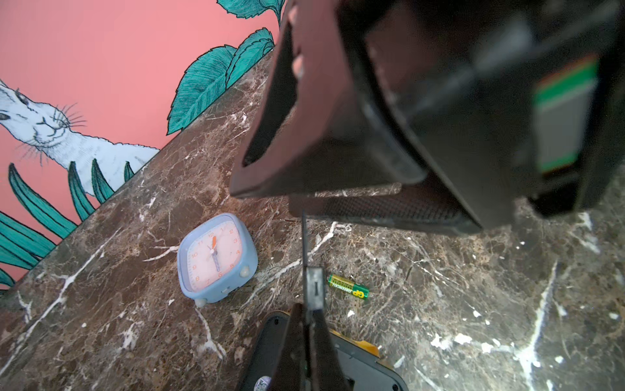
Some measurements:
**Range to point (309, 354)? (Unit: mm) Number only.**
71

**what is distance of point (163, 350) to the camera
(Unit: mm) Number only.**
275

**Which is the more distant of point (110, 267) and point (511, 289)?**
point (110, 267)

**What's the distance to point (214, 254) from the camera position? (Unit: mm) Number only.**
278

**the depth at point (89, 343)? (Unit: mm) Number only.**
299

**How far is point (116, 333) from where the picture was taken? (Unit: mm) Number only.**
297

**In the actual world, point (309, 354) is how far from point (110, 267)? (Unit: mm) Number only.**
420

